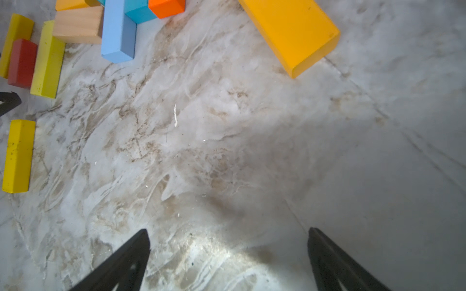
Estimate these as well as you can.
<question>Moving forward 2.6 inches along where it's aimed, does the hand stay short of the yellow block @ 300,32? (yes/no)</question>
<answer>no</answer>
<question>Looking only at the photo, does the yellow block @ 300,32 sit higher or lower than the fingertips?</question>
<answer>higher</answer>
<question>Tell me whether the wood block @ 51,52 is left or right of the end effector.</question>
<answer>left</answer>
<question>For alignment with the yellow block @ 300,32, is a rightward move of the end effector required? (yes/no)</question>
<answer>yes</answer>
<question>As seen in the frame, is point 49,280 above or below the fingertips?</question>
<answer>below</answer>
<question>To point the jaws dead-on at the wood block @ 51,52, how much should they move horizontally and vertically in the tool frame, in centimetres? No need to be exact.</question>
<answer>left by 22 and up by 9</answer>
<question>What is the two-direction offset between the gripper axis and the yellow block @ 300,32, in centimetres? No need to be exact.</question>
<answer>right by 4 and up by 10</answer>
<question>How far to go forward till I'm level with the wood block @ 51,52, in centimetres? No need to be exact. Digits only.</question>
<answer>16</answer>
